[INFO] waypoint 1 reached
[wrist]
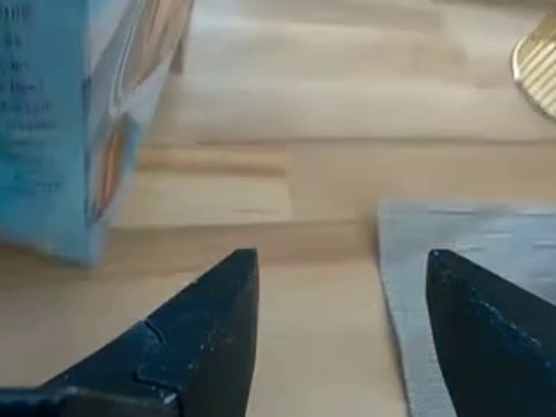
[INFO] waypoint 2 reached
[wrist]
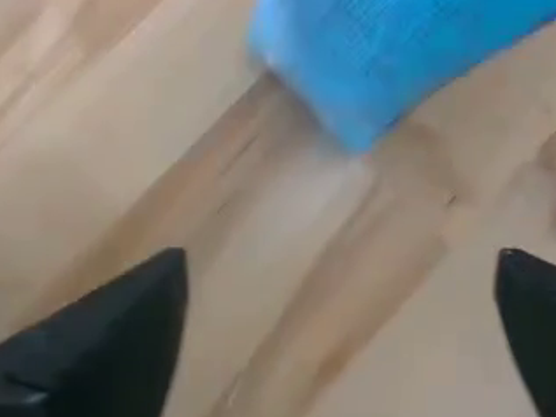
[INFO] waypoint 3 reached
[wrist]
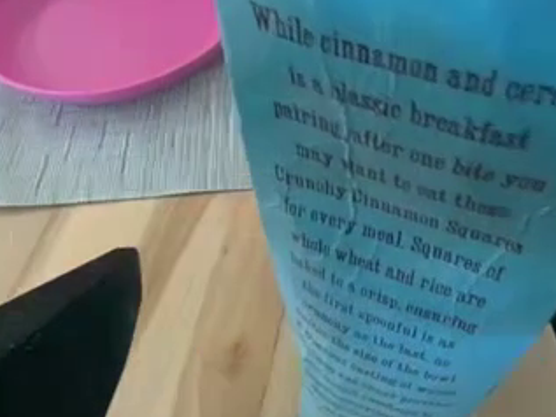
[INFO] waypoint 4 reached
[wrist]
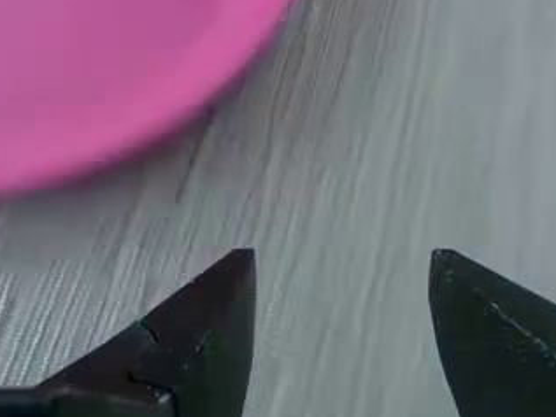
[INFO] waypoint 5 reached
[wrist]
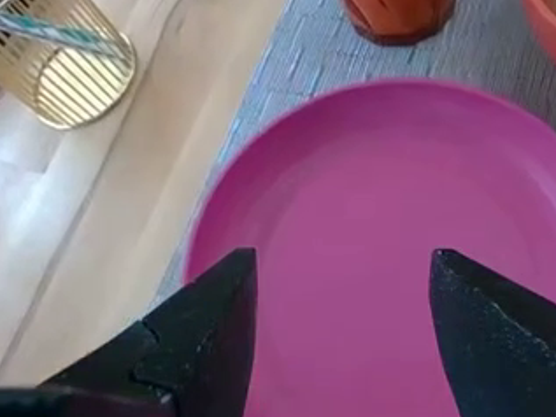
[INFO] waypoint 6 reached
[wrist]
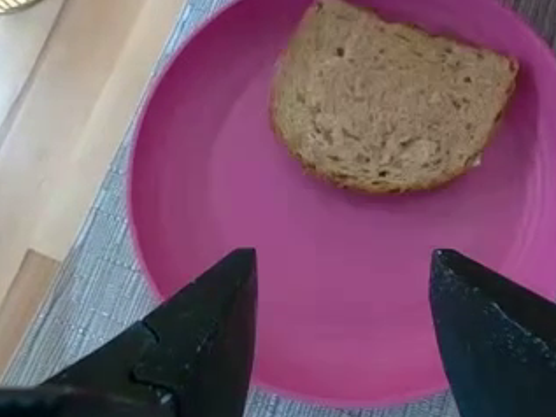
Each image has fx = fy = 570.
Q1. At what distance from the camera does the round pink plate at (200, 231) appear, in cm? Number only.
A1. 25.8

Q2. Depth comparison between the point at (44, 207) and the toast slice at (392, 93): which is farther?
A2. point at (44, 207)

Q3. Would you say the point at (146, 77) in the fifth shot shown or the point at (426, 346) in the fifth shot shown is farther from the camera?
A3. point at (146, 77) in the fifth shot shown

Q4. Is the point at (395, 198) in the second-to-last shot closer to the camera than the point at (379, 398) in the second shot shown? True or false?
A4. False.

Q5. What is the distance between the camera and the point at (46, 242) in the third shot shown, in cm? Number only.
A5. 31.0

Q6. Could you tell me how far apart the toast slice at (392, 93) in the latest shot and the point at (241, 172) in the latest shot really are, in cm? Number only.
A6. 7.7

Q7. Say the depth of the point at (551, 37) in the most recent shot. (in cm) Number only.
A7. 25.8

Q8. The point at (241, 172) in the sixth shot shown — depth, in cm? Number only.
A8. 26.5

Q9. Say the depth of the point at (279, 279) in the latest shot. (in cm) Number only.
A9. 24.9

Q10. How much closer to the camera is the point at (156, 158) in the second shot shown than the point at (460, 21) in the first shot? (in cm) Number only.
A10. 18.8

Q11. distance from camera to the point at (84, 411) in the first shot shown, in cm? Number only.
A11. 3.8

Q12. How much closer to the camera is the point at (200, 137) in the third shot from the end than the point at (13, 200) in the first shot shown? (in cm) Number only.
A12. 3.3

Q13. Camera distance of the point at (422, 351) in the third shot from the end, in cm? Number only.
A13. 15.3

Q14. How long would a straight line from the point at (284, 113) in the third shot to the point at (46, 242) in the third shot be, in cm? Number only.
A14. 26.4

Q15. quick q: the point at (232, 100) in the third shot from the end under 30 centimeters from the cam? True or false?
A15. True.

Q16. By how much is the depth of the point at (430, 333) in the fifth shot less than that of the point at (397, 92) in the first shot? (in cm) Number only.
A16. 8.8

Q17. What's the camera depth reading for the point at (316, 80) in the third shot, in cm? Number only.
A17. 7.1

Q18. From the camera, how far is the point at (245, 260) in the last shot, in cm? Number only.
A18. 10.0

